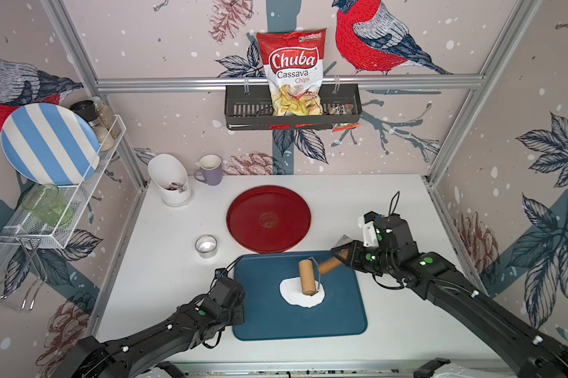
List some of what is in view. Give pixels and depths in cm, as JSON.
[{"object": "dark lid spice jar", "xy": [89, 110], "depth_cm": 80.4}, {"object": "red cassava chips bag", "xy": [293, 60], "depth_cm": 81.2}, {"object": "white cutlery holder", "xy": [169, 174], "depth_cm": 111.0}, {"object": "green glass cup", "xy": [47, 201], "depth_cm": 71.9}, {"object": "purple mug", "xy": [208, 170], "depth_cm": 116.2}, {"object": "blue white striped plate", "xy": [54, 145], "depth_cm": 74.5}]
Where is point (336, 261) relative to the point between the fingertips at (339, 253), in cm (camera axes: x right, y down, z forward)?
-1.3, 1.7, -2.6
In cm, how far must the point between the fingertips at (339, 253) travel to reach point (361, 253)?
10.5
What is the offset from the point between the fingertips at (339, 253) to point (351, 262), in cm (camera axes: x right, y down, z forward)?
0.4, 0.5, -11.2
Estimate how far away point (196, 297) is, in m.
0.698
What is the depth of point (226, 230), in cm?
106.8
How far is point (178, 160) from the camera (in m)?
1.101
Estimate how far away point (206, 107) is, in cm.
104.0
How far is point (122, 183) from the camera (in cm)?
115.9
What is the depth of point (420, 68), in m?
0.955
